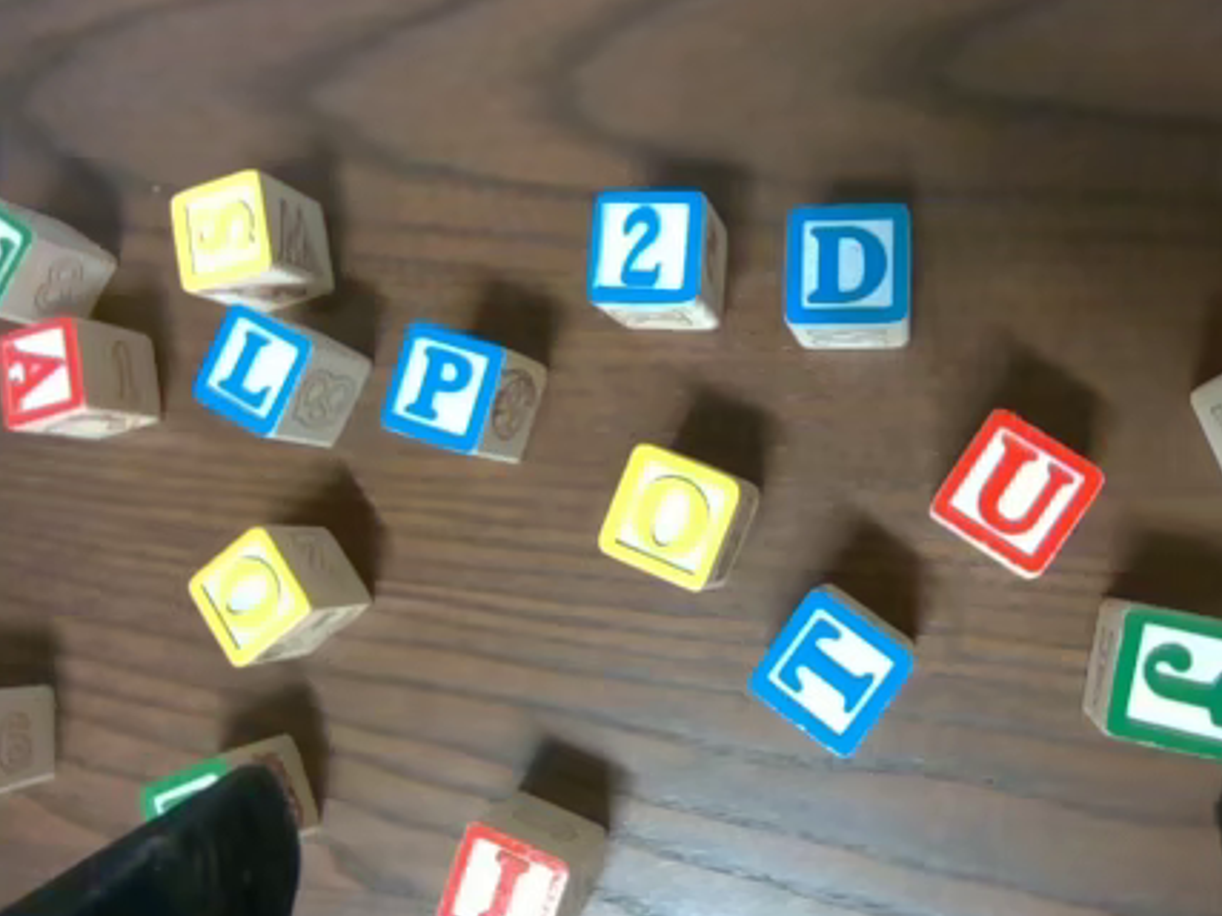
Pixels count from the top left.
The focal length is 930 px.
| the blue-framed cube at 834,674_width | 30 millimetres |
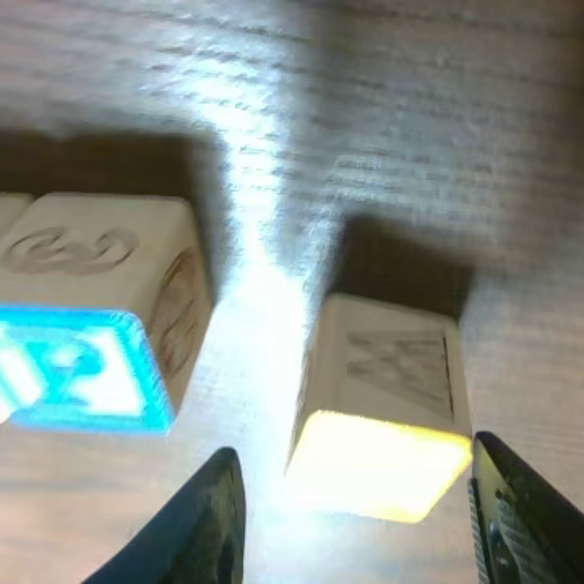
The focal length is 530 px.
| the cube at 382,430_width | 30 millimetres |
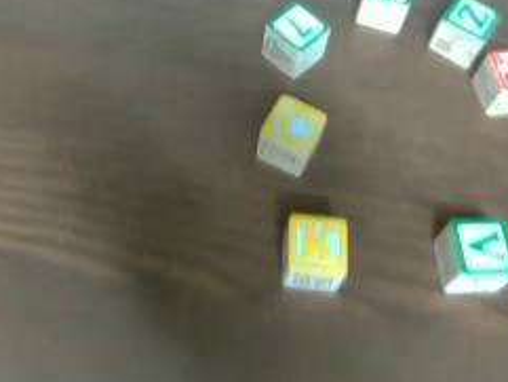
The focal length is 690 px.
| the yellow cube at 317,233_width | 31 millimetres |
